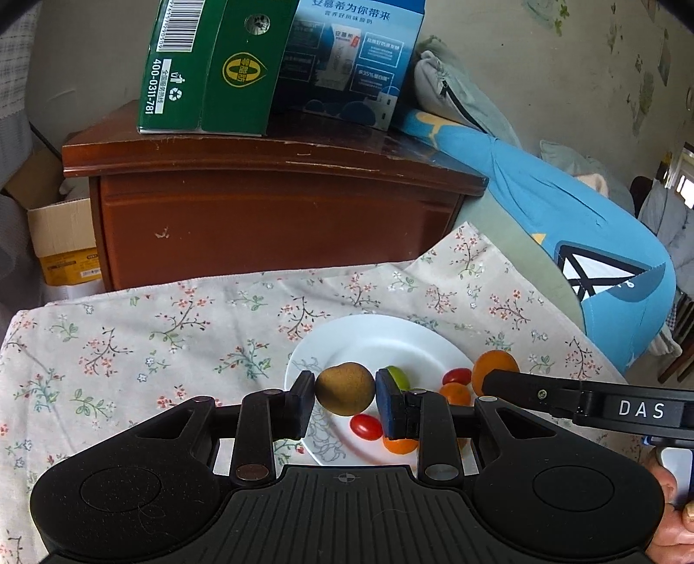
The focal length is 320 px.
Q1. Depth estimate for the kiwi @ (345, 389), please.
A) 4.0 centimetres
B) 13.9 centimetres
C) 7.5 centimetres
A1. B)

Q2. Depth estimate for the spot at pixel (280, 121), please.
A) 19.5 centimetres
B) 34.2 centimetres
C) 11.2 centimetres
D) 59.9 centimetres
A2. B)

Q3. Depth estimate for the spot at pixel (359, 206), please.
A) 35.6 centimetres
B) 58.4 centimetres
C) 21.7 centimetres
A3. A)

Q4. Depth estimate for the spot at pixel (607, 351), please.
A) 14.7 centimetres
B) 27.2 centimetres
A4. B)

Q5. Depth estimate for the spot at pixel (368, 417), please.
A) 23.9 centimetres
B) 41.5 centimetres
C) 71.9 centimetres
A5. A)

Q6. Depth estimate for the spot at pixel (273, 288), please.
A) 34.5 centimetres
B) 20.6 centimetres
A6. A)

